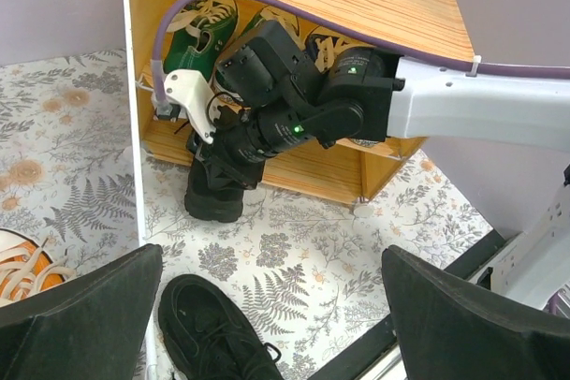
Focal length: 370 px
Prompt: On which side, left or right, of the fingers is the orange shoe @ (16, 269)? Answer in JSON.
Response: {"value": "left"}

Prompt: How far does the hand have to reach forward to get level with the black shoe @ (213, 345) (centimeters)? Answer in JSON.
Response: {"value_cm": 6.3}

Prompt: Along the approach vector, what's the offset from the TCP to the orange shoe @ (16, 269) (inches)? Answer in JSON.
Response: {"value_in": 5.2}

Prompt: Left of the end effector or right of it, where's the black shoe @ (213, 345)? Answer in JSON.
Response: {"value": "left"}

